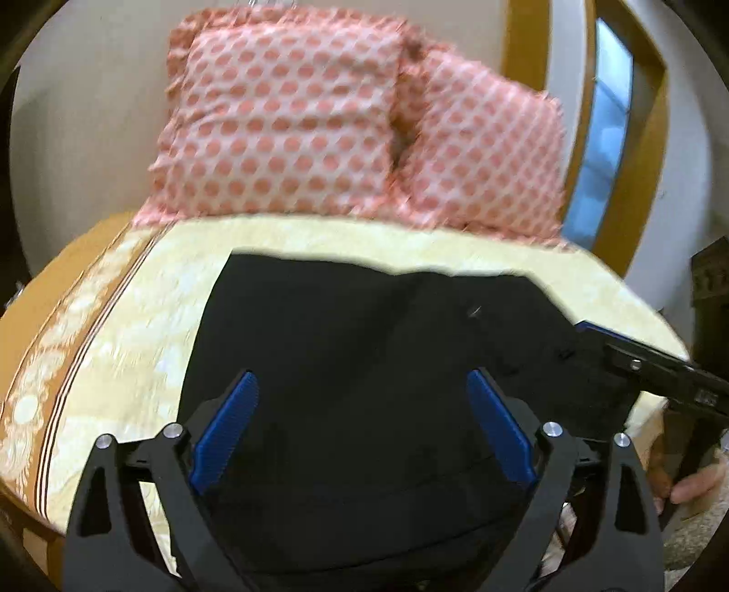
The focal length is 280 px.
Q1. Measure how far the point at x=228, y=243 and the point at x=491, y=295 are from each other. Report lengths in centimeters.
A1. Close to 32.1 centimeters.

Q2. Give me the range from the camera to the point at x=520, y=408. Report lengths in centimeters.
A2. The point at x=520, y=408 sits about 7.9 centimeters away.

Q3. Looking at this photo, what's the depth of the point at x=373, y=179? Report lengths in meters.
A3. The point at x=373, y=179 sits about 0.456 meters away.

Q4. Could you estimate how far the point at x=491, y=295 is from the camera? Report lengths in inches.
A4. Maybe 10.1 inches.

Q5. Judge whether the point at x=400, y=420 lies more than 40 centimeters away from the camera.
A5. No.

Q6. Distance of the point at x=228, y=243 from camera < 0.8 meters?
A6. Yes.

